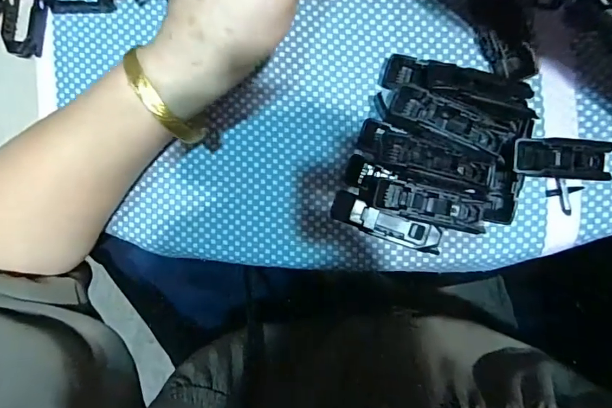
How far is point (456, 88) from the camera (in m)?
0.250
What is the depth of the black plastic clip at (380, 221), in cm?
25.8
